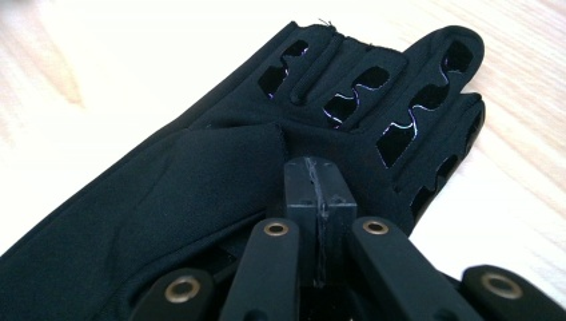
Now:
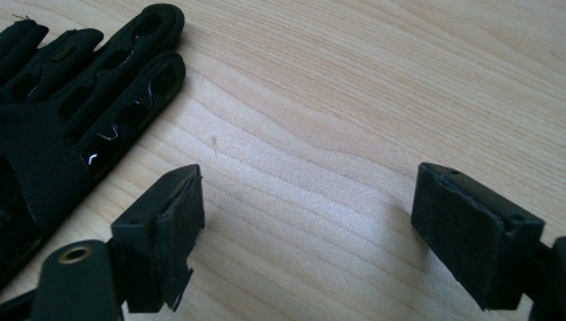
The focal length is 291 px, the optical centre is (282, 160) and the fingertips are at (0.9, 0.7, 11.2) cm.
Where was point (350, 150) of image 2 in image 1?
out of view
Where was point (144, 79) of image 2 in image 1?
[461, 128]
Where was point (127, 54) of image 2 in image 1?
[443, 93]
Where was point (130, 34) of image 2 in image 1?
[437, 64]
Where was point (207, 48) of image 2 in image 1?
[478, 83]
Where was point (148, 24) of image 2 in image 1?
[456, 56]
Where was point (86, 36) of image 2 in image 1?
[395, 61]
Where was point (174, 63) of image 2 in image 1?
[481, 110]
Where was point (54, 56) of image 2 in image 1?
[363, 78]
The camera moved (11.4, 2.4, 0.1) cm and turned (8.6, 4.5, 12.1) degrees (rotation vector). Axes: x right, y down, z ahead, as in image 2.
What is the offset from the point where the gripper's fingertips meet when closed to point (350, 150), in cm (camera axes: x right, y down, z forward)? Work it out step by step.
Match in image 1: out of view, so can't triangulate
Depth by eye: about 11.9 cm
Right of the camera = (x - centre x) * depth / focal length = (350 - 282) * 11.9 / 291 = 2.8 cm
Down from the camera = (y - centre y) * depth / focal length = (150 - 160) * 11.9 / 291 = -0.4 cm
Offset = (right, down, depth) - fingertips = (2.8, -0.4, 11.9) - (0.9, 0.7, 11.2) = (1.9, -1.1, 0.7) cm
Between the fingers? maybe
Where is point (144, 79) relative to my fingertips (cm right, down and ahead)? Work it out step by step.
Match in image 1: (461, 128)
Lens distortion: small
Corrected for the turn = (461, 128) rotated by (-8.6, -4.5, -12.1) degrees = (423, 140)
Disparity in x = 423 - 144 = 279 px
Pixels from centre = 423 - 282 = 141 px
Depth = (focal length * move right - pixels from centre * move ahead) / disparity = (291 * 11.4 - 141 * 0.1) / 279 = (3317.4 - 14.1) / 279 = 3303.3 / 279 = 11.8 cm
Right of the camera = (x - centre x) * depth / focal length = (144 - 282) * 11.8 / 291 = -5.6 cm
Down from the camera = (y - centre y) * depth / focal length = (79 - 160) * 11.8 / 291 = -3.3 cm
Offset = (right, down, depth) - fingertips = (-5.6, -3.3, 11.8) - (0.9, 0.7, 11.2) = (-6.5, -4.0, 0.6) cm
Between the fingers? no
